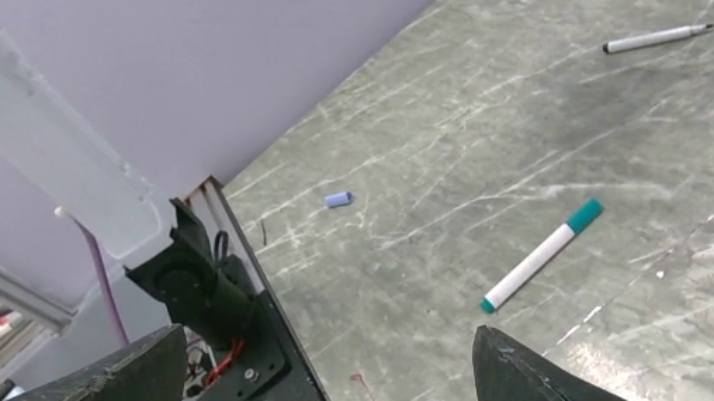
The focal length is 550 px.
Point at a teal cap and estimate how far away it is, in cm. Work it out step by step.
Location: (591, 210)
Edges: (571, 228), (597, 202)
Apparent size = sqrt((597 - 571)^2 + (228 - 202)^2) = 37 px
Actual size: about 2.9 cm
Distance = focal length * actual size / apparent size = 550 * 2.9 / 37 = 43.1 cm
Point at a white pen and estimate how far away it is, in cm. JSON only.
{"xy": [687, 31], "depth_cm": 48.4}
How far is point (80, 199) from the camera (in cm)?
42.1
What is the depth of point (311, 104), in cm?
79.5
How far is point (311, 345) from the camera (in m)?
0.524
